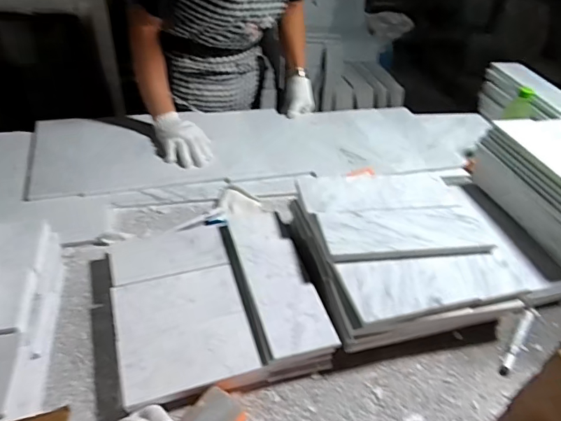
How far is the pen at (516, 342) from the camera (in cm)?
76.4
